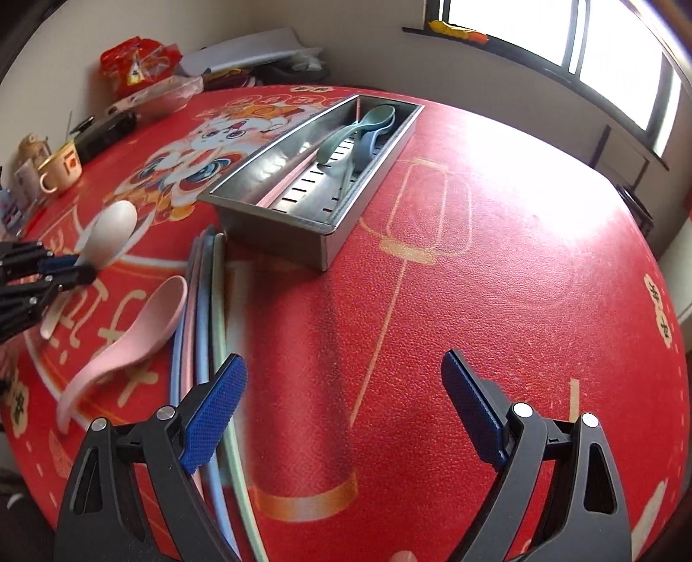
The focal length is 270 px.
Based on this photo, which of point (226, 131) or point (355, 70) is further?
point (355, 70)

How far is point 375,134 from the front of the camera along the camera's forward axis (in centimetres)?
24.6

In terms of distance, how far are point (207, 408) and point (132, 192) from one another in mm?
303

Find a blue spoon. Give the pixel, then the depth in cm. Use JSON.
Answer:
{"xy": [368, 142], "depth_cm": 23.4}

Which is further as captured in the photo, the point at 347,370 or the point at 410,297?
the point at 410,297

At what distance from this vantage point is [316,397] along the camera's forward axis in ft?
0.39

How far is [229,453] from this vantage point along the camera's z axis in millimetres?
98

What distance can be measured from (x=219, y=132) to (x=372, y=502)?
443mm

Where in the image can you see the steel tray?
[277, 229]

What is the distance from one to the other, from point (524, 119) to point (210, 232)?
4.363 feet

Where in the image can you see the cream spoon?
(110, 233)

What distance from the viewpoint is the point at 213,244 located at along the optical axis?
170 millimetres

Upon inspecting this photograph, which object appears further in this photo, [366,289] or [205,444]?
[366,289]

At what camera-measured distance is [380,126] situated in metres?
0.27

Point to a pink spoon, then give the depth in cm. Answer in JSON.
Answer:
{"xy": [139, 329], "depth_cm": 12.5}

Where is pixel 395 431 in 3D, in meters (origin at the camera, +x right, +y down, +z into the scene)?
(0.025, 0.067, 0.110)

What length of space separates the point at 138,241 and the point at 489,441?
0.883 ft

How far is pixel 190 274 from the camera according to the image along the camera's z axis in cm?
15.7

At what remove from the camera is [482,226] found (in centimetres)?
19.4

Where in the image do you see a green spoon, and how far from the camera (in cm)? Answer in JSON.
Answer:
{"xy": [376, 116], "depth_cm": 28.1}

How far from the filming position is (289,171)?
221mm

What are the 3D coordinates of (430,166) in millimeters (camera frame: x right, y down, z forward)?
(94, -127, 249)
